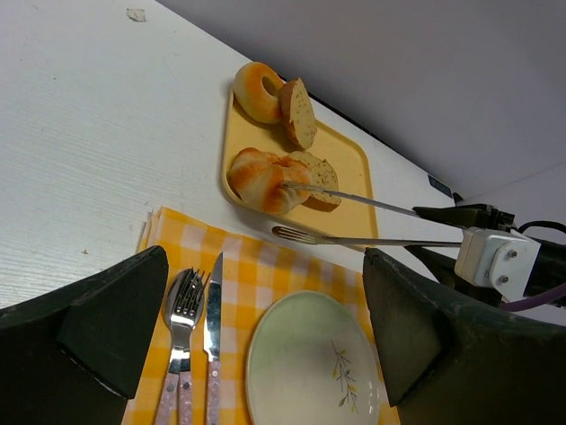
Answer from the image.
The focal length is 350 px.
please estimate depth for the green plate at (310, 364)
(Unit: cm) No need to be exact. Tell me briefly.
Approximately 42 centimetres.
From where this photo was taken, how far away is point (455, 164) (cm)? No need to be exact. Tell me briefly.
It's about 86 centimetres away.
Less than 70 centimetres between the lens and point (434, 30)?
Yes
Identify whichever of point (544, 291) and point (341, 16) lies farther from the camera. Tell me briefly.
Looks like point (341, 16).
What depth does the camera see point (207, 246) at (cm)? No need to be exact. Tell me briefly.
It's 40 centimetres away.
